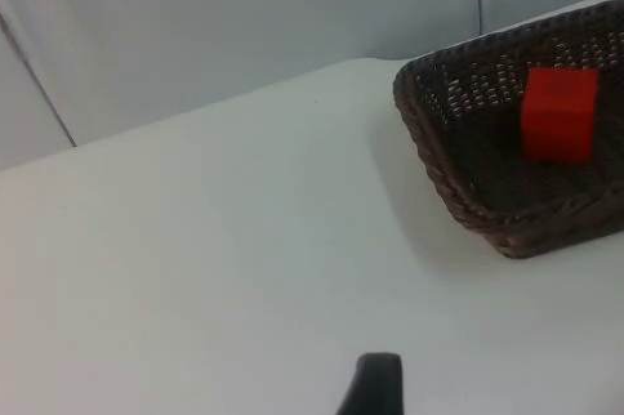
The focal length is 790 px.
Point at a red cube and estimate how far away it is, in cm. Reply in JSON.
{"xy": [560, 115], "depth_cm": 55.5}
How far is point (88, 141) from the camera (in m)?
0.71
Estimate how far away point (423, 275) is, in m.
0.56
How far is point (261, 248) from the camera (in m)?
0.60
